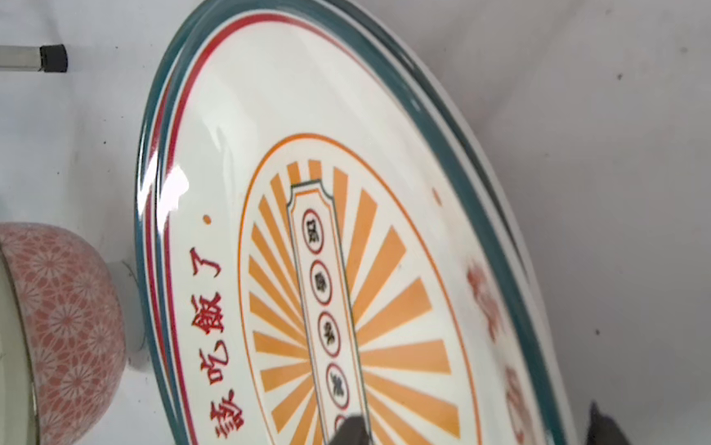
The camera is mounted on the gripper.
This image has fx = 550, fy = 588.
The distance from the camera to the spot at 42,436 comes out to 286 millimetres.
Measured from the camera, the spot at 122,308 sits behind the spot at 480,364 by 210 millimetres.
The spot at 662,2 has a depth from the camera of 92 millimetres.
